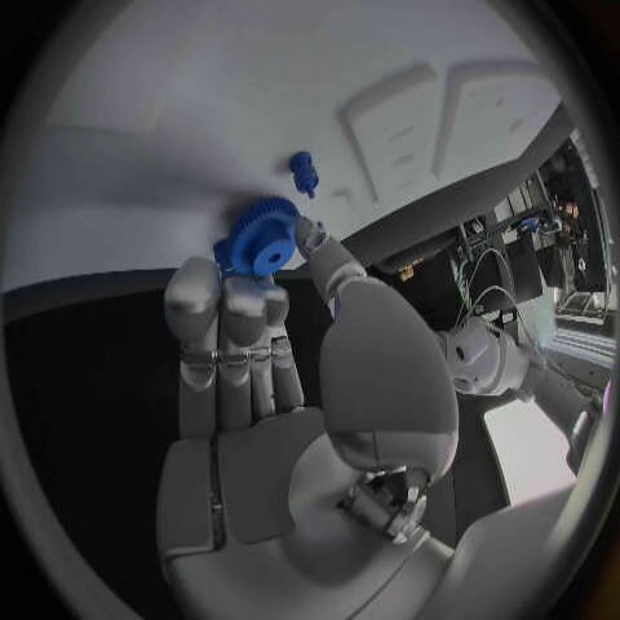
Question: How far apart are the small blue peg at (305,169) and the point at (264,244) in real space, point to point (centimetres)? Reply in plain English.
Answer: The direct distance between the small blue peg at (305,169) and the point at (264,244) works out to 4.7 cm.

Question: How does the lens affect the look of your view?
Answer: Fisheye distortion with dark, rounded edges

Question: What's the z-distance of the small blue peg at (305,169) from the camera (centimetres)? Reply in plain English.
Answer: The small blue peg at (305,169) appears at a camera distance of 8.1 cm.

Question: Camera distance of the surface at (323,185) (centimetres)? Reply in plain English.
Answer: The depth of the surface at (323,185) is 11.4 cm.

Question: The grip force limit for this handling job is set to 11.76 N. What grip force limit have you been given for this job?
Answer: My grip force limit is 11.76 N.

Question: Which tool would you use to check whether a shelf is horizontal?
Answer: A spirit level

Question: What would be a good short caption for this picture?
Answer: Robotic hand reaching for a blue gear

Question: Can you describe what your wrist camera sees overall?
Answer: A grey robotic hand reaches towards a blue toothed wheel at the edge of a pale surface, with a smaller blue part lying nearby. The pale surface has recessed shapes in it. On the right there is a cluttered background with cables, dark equipment and a bright white panel.

Question: What's the z-distance of the point at (264,244) from the camera (centimetres)? Reply in plain English.
Answer: The camera sees the point at (264,244) at a depth of 11.0 cm.

